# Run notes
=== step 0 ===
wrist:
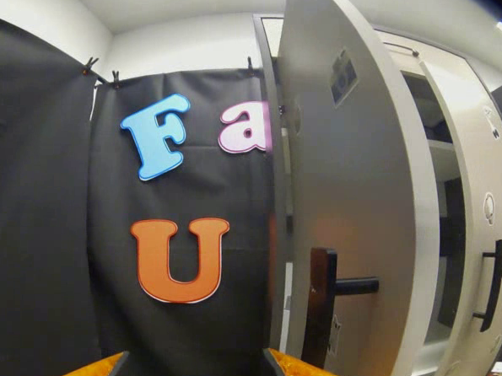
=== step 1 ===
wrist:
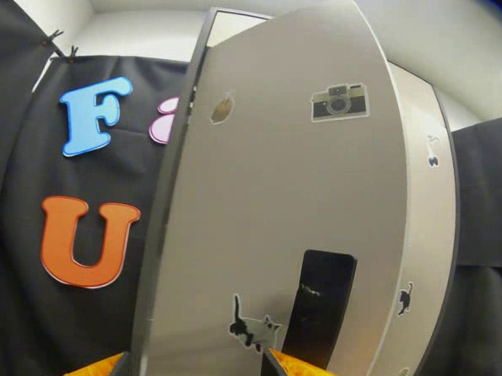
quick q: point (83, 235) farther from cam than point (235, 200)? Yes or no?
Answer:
yes
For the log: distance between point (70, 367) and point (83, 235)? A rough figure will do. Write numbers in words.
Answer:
five hundred forty-nine millimetres
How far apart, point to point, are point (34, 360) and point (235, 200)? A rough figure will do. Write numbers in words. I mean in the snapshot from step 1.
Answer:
nine hundred eighty-seven millimetres
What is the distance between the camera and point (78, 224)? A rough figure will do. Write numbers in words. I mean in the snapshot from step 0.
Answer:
seven hundred five millimetres
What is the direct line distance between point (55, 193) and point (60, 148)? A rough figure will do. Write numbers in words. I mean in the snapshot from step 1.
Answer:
one hundred seventy-seven millimetres
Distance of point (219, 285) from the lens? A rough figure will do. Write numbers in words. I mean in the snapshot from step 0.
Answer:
seven hundred ninety-four millimetres
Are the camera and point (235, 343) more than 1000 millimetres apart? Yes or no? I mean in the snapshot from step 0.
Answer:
no
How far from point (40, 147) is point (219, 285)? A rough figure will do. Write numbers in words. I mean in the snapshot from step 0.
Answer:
seven hundred forty-two millimetres
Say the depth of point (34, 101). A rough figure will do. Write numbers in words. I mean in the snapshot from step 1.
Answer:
six hundred ninety-three millimetres
